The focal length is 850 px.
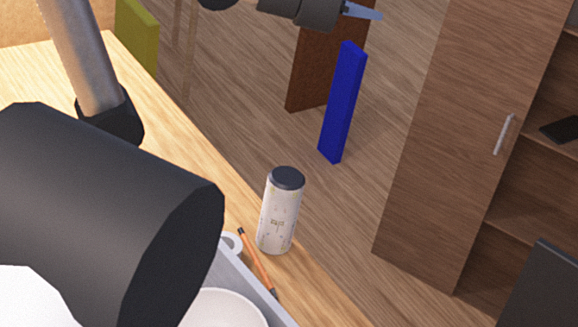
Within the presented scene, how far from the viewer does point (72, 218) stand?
29.3 cm

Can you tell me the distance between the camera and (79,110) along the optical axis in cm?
110.2

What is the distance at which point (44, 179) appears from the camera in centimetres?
30.1

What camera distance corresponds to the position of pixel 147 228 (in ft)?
0.951

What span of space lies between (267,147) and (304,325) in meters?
1.756

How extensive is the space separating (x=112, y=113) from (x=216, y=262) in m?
0.231

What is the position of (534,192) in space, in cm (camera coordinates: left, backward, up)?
(-68.8, -240.4, -8.2)

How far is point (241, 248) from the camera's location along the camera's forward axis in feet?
4.016

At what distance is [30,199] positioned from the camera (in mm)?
297

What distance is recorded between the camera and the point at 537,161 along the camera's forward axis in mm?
2355

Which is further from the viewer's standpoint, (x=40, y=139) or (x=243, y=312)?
(x=243, y=312)

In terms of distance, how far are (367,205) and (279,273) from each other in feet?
5.030

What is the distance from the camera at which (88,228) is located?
0.291m

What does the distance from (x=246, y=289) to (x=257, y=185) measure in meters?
1.677

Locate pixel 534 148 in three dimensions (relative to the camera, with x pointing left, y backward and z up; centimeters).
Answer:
(-67.0, -234.3, 4.0)
